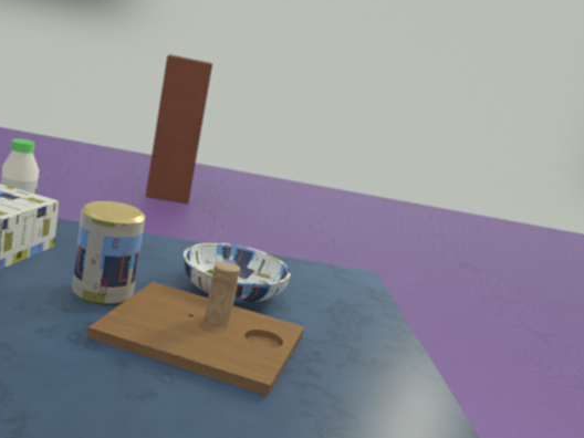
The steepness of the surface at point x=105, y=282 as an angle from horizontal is 90 deg.
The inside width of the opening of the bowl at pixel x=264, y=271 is 142 mm.
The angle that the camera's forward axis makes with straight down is 75 deg.
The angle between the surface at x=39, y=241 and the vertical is 0 deg.
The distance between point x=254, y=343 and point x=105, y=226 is 219 mm.
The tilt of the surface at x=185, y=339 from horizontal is 0 deg.
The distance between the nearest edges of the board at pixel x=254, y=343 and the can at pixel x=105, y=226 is 6 mm.
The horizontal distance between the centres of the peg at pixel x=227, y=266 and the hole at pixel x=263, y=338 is 63 mm.
